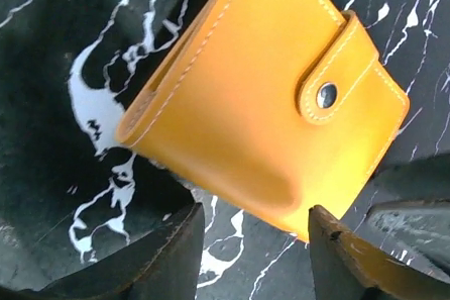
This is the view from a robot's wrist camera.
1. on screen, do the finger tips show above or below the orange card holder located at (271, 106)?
Below.
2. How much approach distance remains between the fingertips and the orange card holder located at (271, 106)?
1.8 cm.
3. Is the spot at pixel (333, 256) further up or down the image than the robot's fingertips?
Down.
